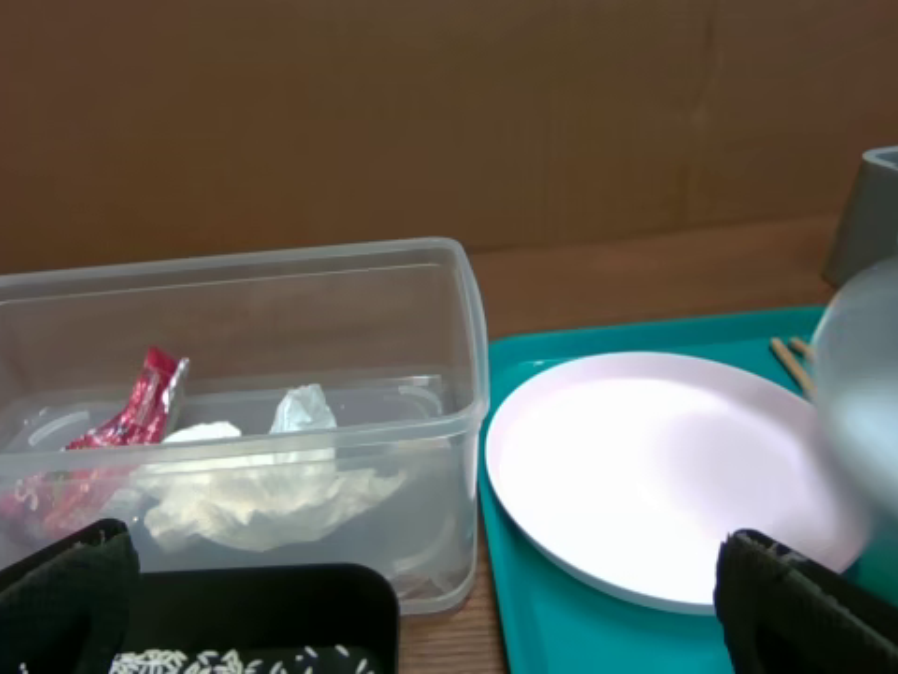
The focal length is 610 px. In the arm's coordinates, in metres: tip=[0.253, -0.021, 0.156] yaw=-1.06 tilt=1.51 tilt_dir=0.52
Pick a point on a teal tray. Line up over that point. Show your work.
Teal tray: at (575, 630)
Going straight down, the gripper lands: below the picture
Offset right in the picture: about 0.052 m
Offset up in the picture: about 0.097 m
Picture right, in the arm's axes = (cos(yaw), sin(yaw)) = (cos(-1.06), sin(-1.06)) = (0.489, -0.872)
Picture up, in the arm's axes = (-sin(yaw), cos(yaw)) = (0.872, 0.489)
Move = offset right * picture right + offset up * picture up = 0.052 * (0.489, -0.872) + 0.097 * (0.872, 0.489) = (0.110, 0.002) m
Goal = tip + move = (0.253, -0.021) + (0.110, 0.002) = (0.363, -0.019) m
Length of the move = sqrt(0.110^2 + 0.002^2) = 0.110 m
Lined up already (within 0.02 m)? 0.110 >= 0.02, so no
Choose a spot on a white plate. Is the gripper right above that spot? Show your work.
White plate: at (655, 455)
Going straight down, the gripper lands: below the picture
Offset right in the picture: about 0.116 m
Offset up in the picture: about 0.194 m
Picture right, in the arm's axes = (cos(yaw), sin(yaw)) = (cos(-1.06), sin(-1.06)) = (0.489, -0.872)
Picture up, in the arm's axes = (-sin(yaw), cos(yaw)) = (0.872, 0.489)
Move = offset right * picture right + offset up * picture up = 0.116 * (0.489, -0.872) + 0.194 * (0.872, 0.489) = (0.226, -0.006) m
Goal = tip + move = (0.253, -0.021) + (0.226, -0.006) = (0.479, -0.027) m
Length of the move = sqrt(0.226^2 + (-0.006)^2) = 0.226 m
Lined up (within 0.02 m)? 0.226 >= 0.02, so no
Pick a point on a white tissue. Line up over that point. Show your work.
White tissue: at (260, 502)
Going straight down, the gripper lands: below the picture
Offset right in the picture: about -0.074 m
Offset up in the picture: about 0.111 m
Picture right, in the arm's axes = (cos(yaw), sin(yaw)) = (cos(-1.06), sin(-1.06)) = (0.489, -0.872)
Picture up, in the arm's axes = (-sin(yaw), cos(yaw)) = (0.872, 0.489)
Move = offset right * picture right + offset up * picture up = -0.074 * (0.489, -0.872) + 0.111 * (0.872, 0.489) = (0.061, 0.119) m
Goal = tip + move = (0.253, -0.021) + (0.061, 0.119) = (0.314, 0.098) m
Length of the move = sqrt(0.061^2 + 0.119^2) = 0.134 m
Lined up already (within 0.02 m)? 0.134 >= 0.02, so no
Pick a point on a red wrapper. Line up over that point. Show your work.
Red wrapper: at (47, 508)
Going straight down, the gripper lands: below the picture
Offset right in the picture: about -0.156 m
Offset up in the picture: about 0.106 m
Picture right, in the arm's axes = (cos(yaw), sin(yaw)) = (cos(-1.06), sin(-1.06)) = (0.489, -0.872)
Picture up, in the arm's axes = (-sin(yaw), cos(yaw)) = (0.872, 0.489)
Move = offset right * picture right + offset up * picture up = -0.156 * (0.489, -0.872) + 0.106 * (0.872, 0.489) = (0.016, 0.188) m
Goal = tip + move = (0.253, -0.021) + (0.016, 0.188) = (0.269, 0.167) m
Length of the move = sqrt(0.016^2 + 0.188^2) = 0.189 m
Lined up already (within 0.02 m)? 0.189 >= 0.02, so no
